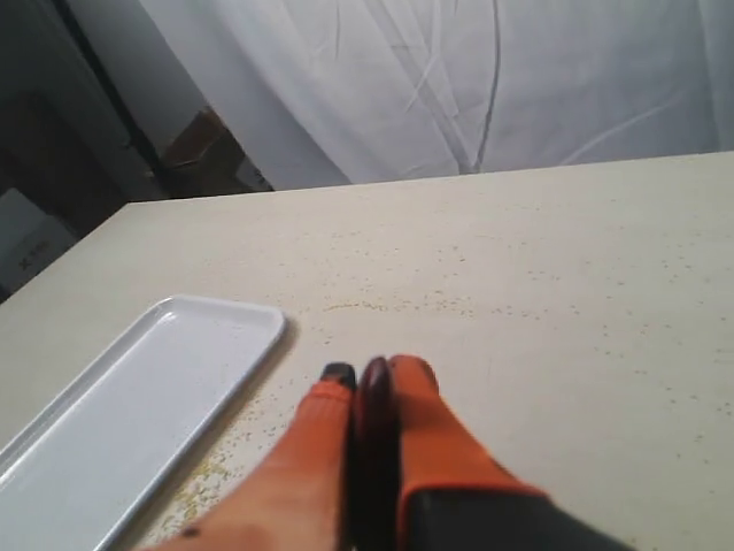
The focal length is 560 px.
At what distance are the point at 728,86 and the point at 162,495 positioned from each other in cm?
52.5

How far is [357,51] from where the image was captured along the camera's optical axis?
2.109ft

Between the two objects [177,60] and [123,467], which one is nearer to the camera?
[123,467]

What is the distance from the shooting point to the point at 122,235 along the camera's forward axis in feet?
2.638

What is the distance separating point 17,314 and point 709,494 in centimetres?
77.2

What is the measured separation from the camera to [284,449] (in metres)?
0.086

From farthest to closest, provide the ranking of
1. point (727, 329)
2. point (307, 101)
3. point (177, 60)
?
point (177, 60) → point (307, 101) → point (727, 329)

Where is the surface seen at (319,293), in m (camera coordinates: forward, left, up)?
(0.462, 0.038, -0.015)

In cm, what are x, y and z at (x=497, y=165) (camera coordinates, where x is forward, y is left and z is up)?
(65.2, -15.2, 12.8)

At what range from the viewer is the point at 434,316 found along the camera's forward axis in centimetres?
38.0

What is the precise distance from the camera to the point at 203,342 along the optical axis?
0.478 meters

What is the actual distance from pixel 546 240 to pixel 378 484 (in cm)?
33.1

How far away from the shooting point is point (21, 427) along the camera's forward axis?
1.647 ft

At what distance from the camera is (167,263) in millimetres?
652

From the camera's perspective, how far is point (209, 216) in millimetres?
711

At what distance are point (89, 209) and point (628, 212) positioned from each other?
1607mm

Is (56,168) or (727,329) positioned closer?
(727,329)

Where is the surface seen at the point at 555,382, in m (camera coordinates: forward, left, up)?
(0.299, -0.098, -0.055)

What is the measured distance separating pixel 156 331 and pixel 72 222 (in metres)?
1.265

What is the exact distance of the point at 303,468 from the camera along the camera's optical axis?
0.258 ft

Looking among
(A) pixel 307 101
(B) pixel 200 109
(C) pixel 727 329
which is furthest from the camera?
(B) pixel 200 109

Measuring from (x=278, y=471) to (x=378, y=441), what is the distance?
1.8cm
